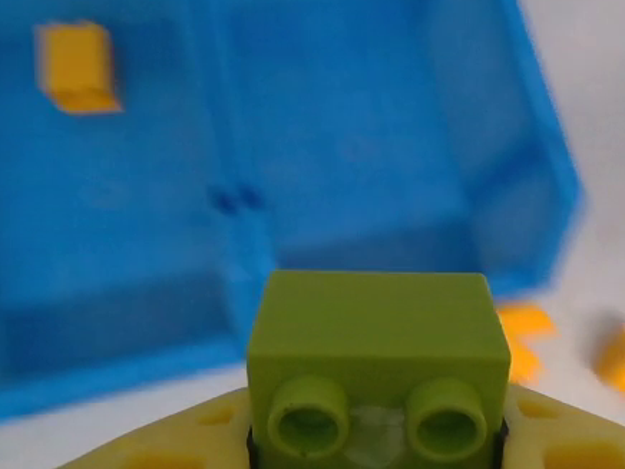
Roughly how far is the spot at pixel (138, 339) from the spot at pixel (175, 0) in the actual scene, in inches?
7.2
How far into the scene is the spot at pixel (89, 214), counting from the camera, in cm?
33.8
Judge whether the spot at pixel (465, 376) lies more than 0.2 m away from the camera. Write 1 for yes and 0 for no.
0
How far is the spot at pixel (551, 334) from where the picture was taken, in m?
0.343
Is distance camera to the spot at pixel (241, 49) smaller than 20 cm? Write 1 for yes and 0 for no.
0
